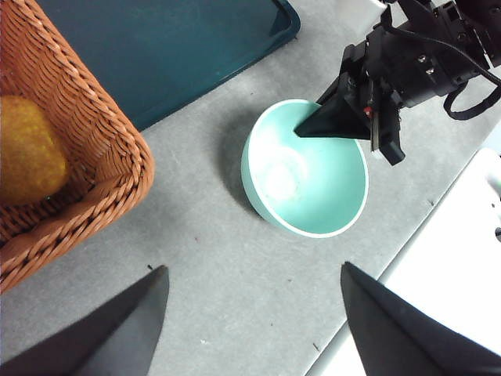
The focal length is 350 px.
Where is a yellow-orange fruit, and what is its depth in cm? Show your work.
Pixel: (27, 153)
Opposite edges: (34, 103), (34, 202)
Size in the image = 202 − 103 = 99 px
Real size ≈ 6.6 cm
Distance from the camera = focal length × real size ÷ size in the image = 350 × 6.6 ÷ 99 = 23.3 cm
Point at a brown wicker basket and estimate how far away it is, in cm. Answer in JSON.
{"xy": [102, 173], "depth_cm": 26.2}
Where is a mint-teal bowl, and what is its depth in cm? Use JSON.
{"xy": [313, 176], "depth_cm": 36.4}
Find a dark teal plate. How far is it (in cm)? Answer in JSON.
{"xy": [173, 47], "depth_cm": 34.3}
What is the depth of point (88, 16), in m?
0.32
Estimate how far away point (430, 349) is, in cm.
7.2
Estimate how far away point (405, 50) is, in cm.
26.8
